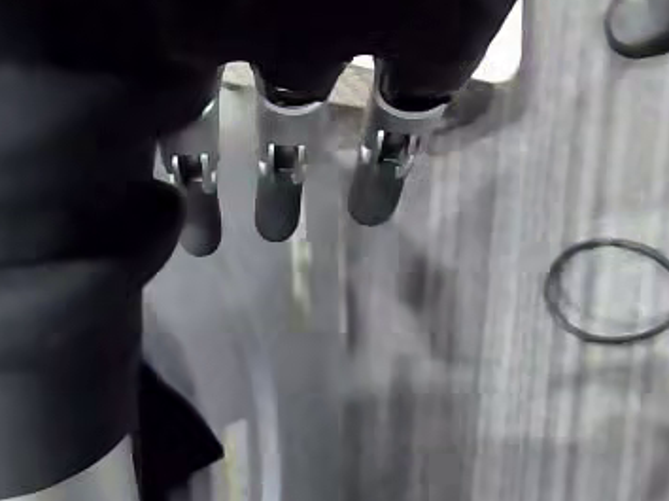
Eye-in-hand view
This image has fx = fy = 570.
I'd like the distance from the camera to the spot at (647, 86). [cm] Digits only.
55.0
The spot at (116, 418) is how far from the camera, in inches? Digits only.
2.3
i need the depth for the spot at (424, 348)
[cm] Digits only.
60.6
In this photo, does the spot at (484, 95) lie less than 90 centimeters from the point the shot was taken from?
yep
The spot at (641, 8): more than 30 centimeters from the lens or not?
yep
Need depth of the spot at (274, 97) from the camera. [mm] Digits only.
147
